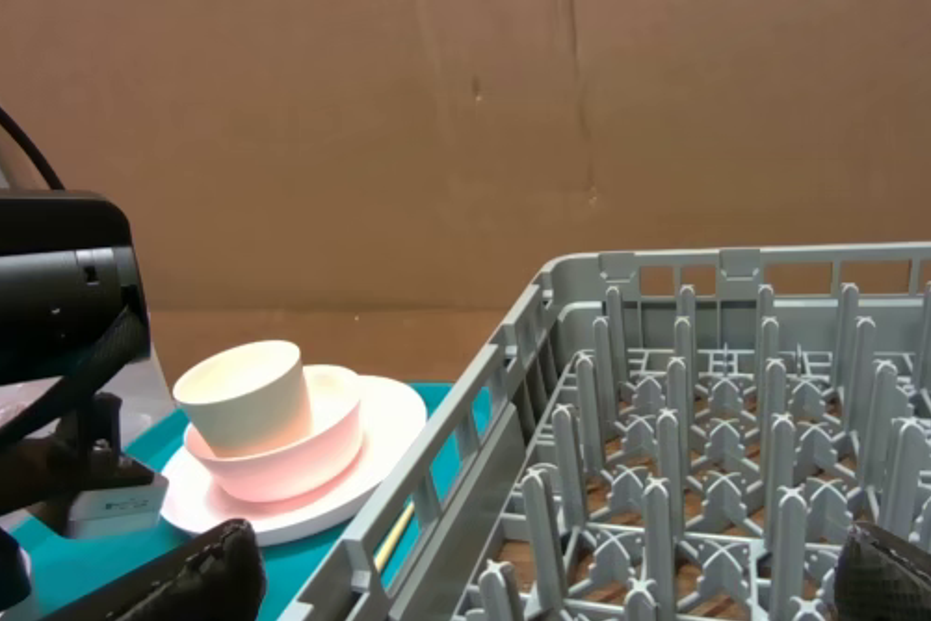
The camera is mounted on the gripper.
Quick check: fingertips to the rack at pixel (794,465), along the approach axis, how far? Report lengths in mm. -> 225 millimeters
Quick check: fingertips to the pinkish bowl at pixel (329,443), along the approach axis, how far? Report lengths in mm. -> 250 millimeters
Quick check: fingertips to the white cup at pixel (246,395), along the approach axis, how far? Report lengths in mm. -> 237 millimeters
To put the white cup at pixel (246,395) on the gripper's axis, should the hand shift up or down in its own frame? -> down
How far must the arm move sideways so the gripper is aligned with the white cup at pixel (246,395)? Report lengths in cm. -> 18.1 centimeters left
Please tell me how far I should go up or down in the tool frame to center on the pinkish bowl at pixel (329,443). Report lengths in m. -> 0.155 meters down
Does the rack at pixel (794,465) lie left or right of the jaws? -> right
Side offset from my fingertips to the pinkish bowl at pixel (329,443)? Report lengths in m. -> 0.141 meters left
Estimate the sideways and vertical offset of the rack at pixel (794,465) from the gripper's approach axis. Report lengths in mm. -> 148 millimeters right, 153 millimeters down
